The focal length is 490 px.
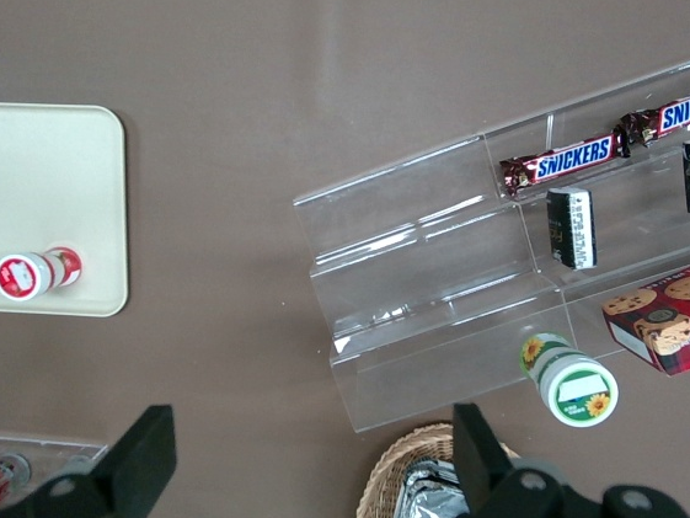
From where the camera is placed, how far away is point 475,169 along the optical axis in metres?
0.568

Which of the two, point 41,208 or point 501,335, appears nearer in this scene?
point 501,335

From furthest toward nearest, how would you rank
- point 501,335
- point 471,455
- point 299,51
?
point 299,51 > point 501,335 > point 471,455

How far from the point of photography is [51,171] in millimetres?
603

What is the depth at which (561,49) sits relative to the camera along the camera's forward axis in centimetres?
54.6

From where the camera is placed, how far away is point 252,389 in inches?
25.04

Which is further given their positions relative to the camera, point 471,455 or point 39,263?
point 39,263

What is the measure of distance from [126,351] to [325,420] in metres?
0.271

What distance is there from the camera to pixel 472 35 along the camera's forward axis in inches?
21.47

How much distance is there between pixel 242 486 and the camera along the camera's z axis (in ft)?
2.173

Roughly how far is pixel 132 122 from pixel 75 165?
8.9cm

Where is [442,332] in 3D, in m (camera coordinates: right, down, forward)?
(0.116, 0.088, 0.583)

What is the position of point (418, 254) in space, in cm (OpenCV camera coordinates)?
(8.9, -0.6, 59.0)

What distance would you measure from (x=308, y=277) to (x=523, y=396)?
1.014 feet

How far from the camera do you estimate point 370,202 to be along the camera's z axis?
0.581 m

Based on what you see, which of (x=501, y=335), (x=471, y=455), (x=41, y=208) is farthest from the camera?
(x=41, y=208)

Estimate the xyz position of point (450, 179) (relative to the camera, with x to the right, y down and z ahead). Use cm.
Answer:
(12.5, -9.5, 57.1)

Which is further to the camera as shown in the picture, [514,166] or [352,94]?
[352,94]

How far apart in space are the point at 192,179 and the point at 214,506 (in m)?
0.435

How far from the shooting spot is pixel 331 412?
63.7cm

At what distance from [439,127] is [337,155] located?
12.4cm

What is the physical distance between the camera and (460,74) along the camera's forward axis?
554 millimetres

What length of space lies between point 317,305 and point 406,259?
126 millimetres
